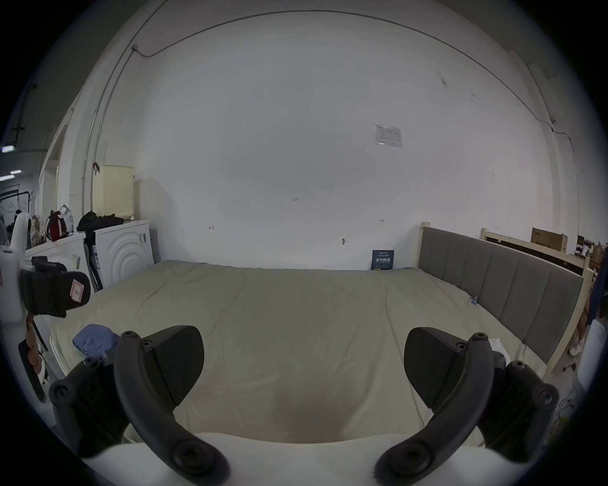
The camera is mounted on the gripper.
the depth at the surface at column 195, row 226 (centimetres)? Maybe 124.7 cm.
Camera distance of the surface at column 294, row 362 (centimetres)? That's 41.9 cm.
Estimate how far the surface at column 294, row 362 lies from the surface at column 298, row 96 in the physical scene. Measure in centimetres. It's about 152.9 cm.
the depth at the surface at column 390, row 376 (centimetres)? I'd say 34.5 cm.
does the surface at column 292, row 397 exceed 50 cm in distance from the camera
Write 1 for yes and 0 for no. 0
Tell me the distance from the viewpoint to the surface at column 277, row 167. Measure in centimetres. Roughly 115.2 cm from the viewpoint.
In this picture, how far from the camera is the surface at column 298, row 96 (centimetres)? About 103.7 cm.
